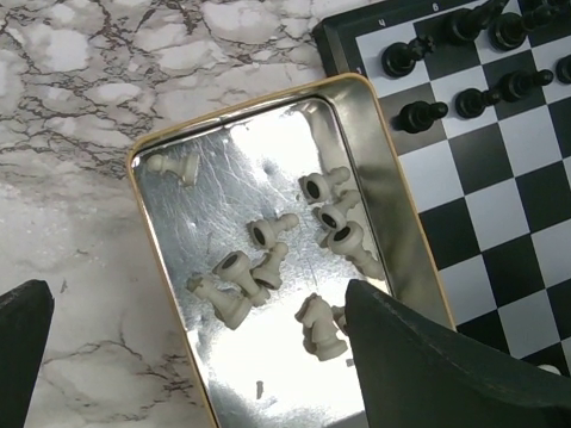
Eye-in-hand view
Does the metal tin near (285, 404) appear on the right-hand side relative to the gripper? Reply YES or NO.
YES
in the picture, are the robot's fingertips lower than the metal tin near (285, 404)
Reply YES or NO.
NO
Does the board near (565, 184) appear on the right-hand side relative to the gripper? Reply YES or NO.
YES
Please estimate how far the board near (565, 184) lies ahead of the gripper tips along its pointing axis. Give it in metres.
0.116 metres
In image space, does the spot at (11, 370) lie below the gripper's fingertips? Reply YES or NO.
YES
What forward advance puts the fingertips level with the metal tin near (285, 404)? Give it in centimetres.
2.1 centimetres
